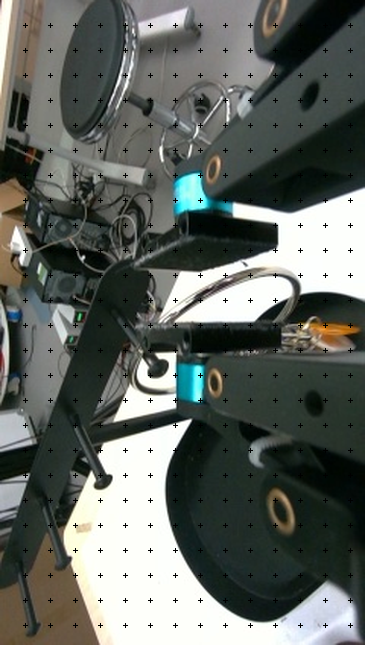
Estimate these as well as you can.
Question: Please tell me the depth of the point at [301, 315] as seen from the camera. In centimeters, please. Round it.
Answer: 27 centimeters

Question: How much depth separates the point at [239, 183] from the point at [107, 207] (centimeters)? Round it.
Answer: 164 centimeters

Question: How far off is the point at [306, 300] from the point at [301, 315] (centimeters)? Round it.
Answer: 2 centimeters

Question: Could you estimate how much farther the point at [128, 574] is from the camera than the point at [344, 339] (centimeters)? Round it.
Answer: 23 centimeters

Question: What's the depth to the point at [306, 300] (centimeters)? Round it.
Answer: 25 centimeters

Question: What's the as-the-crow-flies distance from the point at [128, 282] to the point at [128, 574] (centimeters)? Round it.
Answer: 46 centimeters

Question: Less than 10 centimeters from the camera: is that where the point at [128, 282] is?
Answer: no

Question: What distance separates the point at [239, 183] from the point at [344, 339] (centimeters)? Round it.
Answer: 18 centimeters

